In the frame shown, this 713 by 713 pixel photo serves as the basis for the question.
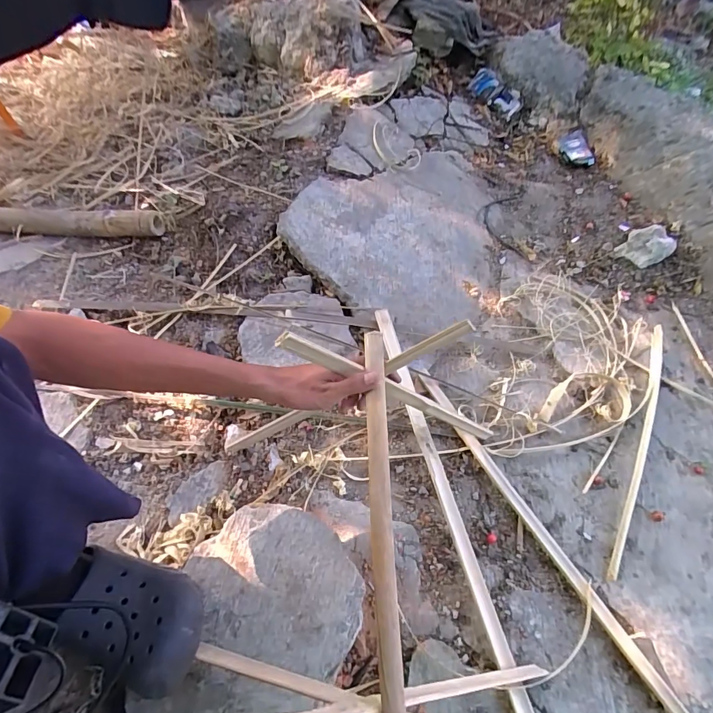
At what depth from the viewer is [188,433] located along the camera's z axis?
0.698 metres

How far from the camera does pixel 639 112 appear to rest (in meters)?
1.160

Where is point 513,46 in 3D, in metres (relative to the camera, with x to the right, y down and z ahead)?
(0.423, -0.833, 1.219)

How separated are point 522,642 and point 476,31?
1.482 meters

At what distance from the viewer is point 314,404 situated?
20.03 inches

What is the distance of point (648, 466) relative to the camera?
0.704 m

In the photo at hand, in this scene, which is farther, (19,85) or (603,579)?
(19,85)

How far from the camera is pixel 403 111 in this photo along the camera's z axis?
1.182 metres

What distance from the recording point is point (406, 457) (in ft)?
2.236

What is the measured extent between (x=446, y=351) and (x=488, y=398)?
0.125 metres

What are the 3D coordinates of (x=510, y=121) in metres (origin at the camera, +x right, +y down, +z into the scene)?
(0.430, -0.652, 1.247)

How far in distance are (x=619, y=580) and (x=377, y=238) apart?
0.751m

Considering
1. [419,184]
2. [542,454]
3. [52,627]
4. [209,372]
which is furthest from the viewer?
[419,184]

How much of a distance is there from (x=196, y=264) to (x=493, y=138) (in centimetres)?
88.4

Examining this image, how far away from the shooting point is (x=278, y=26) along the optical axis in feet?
4.349

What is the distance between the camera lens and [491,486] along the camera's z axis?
26.51 inches

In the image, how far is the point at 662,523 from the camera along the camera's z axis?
2.160ft

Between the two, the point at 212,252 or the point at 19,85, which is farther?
the point at 19,85

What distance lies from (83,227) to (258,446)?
70.3 centimetres

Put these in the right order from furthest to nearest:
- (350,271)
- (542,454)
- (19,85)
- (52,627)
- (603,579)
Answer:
(19,85) → (350,271) → (542,454) → (603,579) → (52,627)

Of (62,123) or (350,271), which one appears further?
(62,123)

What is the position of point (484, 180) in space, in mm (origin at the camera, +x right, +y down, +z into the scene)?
(322, -438, 1109)

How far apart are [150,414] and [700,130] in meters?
1.411
